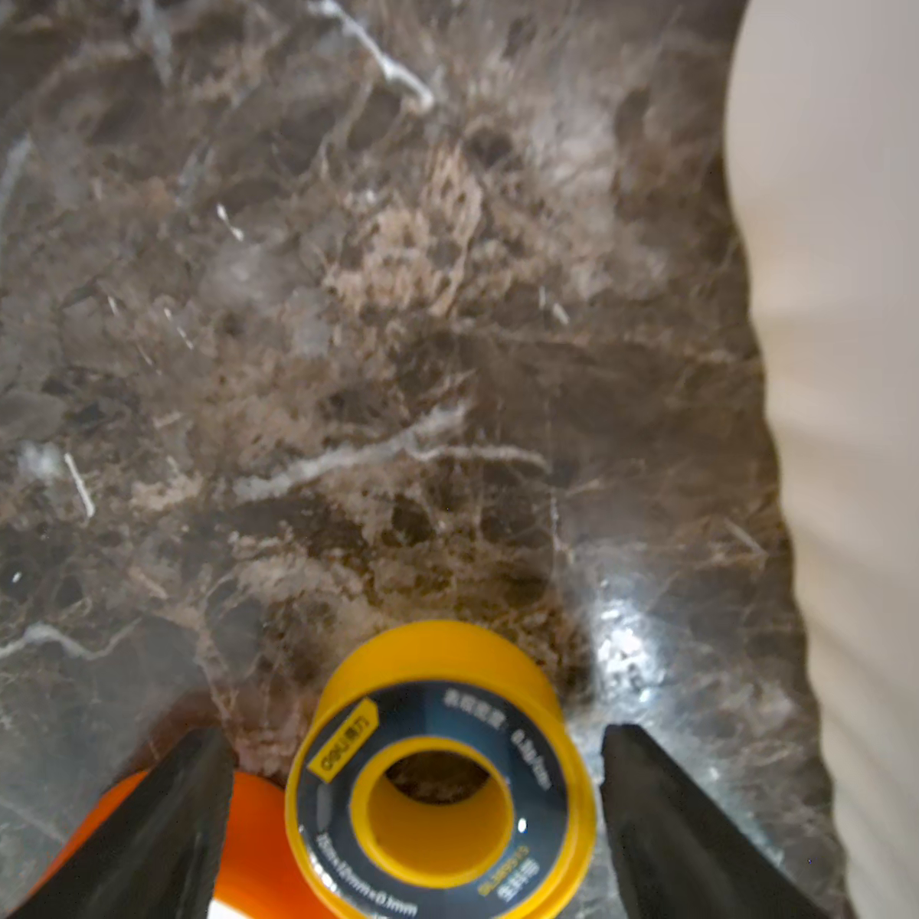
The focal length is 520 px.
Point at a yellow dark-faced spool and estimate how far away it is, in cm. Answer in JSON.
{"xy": [435, 687], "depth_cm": 8.8}
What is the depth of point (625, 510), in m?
0.098
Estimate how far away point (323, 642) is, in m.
0.108
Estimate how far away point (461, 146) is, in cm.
8.8
